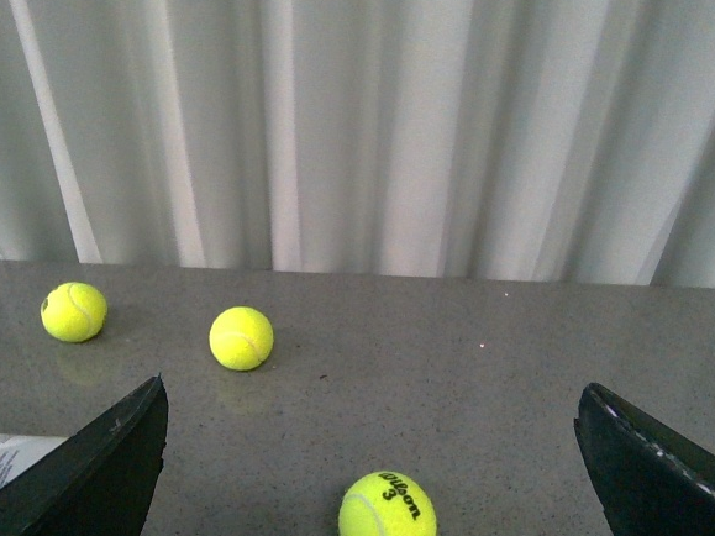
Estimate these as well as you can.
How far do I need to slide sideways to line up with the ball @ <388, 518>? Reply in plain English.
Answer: To line the gripper up with the ball @ <388, 518>, it needs to move 3.3 centimetres right.
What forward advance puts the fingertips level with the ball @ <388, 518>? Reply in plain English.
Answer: The ball @ <388, 518> lies ahead of the gripper tips, along the gripper axis, by 12.4 centimetres.
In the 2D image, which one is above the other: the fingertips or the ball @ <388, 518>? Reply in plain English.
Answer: The fingertips appear above the ball @ <388, 518> in the 2D image.
